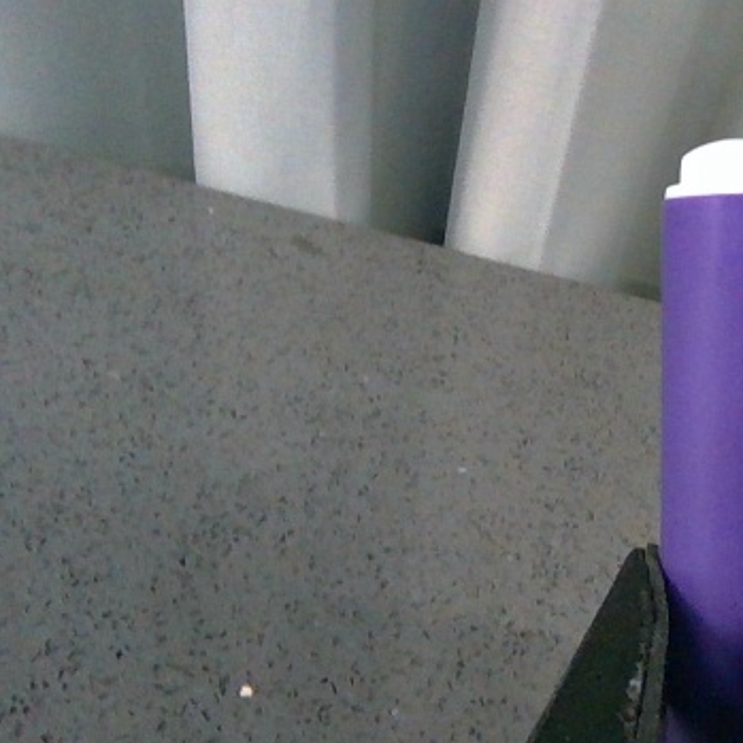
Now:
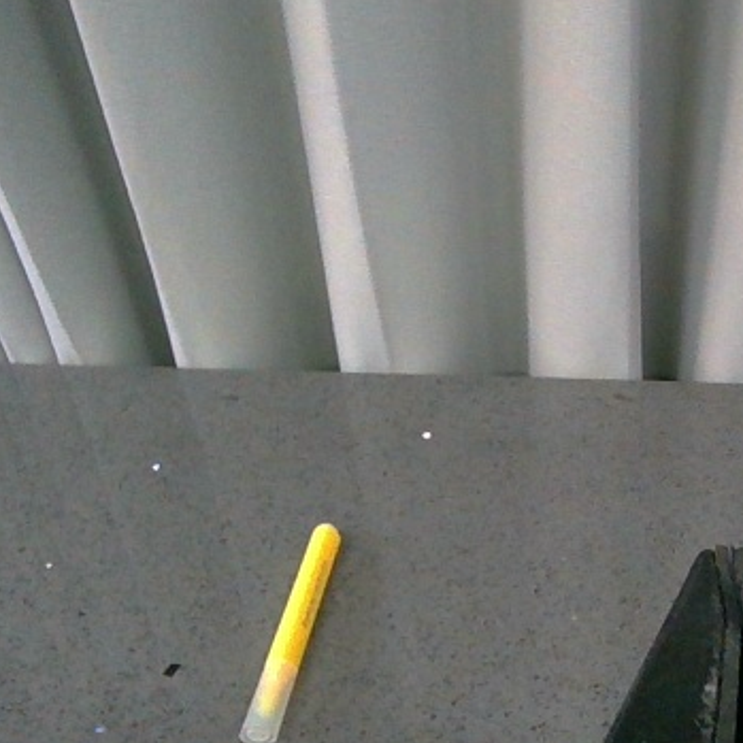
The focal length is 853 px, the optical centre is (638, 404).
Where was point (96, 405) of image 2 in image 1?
out of view
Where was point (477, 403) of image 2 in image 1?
[40, 197]
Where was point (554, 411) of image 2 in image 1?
[169, 242]
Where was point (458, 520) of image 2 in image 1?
out of view
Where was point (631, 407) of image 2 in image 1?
[311, 264]
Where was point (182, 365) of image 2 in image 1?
out of view
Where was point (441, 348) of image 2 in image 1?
[17, 91]
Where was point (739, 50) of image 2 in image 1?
out of view
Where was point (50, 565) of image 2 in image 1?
out of view
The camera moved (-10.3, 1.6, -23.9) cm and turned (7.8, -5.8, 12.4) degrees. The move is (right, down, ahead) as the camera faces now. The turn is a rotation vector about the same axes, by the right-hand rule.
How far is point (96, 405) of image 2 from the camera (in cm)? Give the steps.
Same point in image 1: out of view, so can't triangulate
Depth by eye ≈ 59.4 cm
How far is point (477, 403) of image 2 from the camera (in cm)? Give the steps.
Same point in image 1: (40, 197)
Lens distortion: too large to triangulate
Depth by eye ≈ 61.8 cm
